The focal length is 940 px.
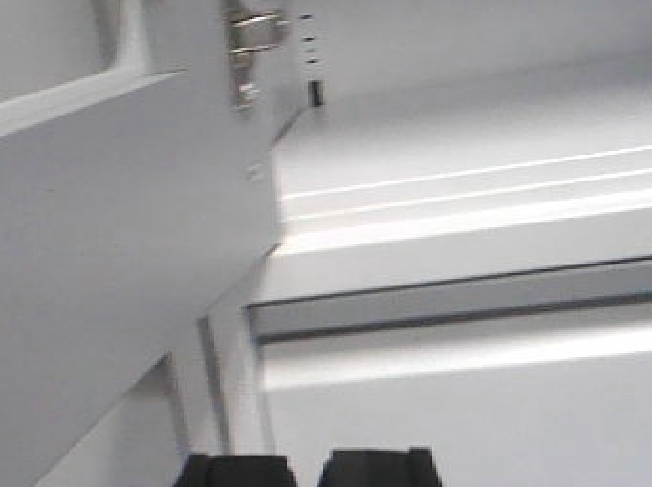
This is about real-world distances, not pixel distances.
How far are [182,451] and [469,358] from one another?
154 mm

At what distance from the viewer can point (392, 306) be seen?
46.5 centimetres

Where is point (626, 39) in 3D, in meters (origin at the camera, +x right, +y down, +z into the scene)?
(0.264, -0.180, 0.850)

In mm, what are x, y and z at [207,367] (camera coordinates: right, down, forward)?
(-60, 63, 473)

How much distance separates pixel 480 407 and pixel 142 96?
9.76 inches

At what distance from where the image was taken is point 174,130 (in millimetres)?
340

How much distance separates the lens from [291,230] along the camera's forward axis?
489 mm

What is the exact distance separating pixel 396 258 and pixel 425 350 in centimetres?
5.1

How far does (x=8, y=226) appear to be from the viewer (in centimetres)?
23.2

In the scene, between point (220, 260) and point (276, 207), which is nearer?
point (220, 260)

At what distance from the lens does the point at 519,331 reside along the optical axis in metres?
0.47

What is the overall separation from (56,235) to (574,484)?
0.33 meters

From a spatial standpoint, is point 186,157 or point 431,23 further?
point 431,23

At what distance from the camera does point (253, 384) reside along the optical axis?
47.3 centimetres

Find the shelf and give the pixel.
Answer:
(484, 148)

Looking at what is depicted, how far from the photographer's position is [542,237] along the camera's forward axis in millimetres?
447

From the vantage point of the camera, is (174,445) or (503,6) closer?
(174,445)

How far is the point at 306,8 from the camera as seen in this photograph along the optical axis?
33.98 inches
